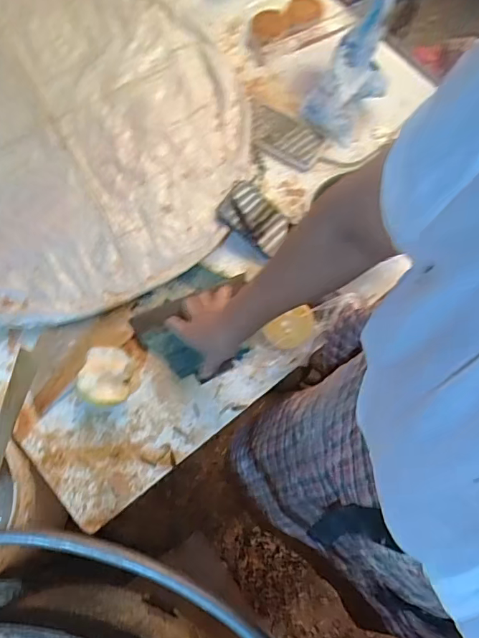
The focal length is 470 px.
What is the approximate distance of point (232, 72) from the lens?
3.094ft

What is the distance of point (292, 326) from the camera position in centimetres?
71.3

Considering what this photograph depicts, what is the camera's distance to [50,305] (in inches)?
28.36

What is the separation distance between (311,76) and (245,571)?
1.158 metres

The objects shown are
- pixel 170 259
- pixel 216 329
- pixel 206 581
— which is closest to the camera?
pixel 216 329

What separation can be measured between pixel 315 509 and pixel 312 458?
0.075 m

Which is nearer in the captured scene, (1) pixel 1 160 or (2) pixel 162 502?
(1) pixel 1 160

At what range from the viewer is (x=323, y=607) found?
1.198 m

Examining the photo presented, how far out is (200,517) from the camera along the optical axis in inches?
43.25

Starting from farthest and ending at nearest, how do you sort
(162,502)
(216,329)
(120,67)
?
(162,502)
(120,67)
(216,329)

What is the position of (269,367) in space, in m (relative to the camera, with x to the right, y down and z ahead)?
(0.044, 0.081, 0.721)

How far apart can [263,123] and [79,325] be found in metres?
0.488

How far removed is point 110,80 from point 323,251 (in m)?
0.617

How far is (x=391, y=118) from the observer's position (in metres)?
0.904

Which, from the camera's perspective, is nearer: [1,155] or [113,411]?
[113,411]

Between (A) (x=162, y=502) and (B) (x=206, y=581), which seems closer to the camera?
(A) (x=162, y=502)

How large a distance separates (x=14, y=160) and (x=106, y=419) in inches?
18.29

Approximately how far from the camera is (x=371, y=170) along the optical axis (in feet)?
1.478

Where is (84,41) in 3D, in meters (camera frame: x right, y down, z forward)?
(-0.288, -0.493, 0.929)

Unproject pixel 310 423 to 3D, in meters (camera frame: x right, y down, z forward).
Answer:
(0.089, 0.137, 0.587)

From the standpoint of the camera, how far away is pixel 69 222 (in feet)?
2.551

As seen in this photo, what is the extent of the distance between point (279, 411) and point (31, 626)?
43.4 centimetres

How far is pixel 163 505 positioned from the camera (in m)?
1.027
